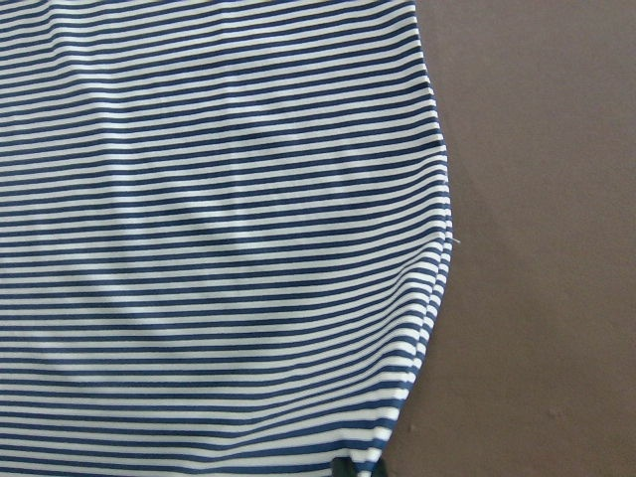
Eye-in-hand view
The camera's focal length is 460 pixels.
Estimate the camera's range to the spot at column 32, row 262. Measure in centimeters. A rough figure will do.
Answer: I'd say 27 centimeters.
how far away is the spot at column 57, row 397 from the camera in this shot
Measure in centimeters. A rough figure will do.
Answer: The camera is 25 centimeters from the spot at column 57, row 397.
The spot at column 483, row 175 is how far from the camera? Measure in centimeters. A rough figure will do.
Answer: Depth: 23 centimeters.
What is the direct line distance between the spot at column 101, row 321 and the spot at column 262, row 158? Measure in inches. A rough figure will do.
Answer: That's roughly 5 inches.
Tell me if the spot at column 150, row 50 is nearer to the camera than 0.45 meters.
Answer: yes
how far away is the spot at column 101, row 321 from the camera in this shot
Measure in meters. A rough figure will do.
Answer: Around 0.26 meters.
